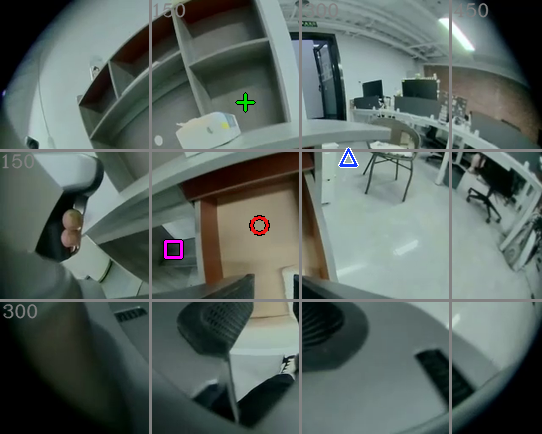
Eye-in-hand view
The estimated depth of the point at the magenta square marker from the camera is 75.4 centimeters.
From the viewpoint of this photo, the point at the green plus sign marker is 37.2 centimeters away.
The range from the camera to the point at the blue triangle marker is 177.1 centimeters.
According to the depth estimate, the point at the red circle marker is 22.9 centimeters from the camera.
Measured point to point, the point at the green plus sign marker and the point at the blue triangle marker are 199.7 centimeters apart.
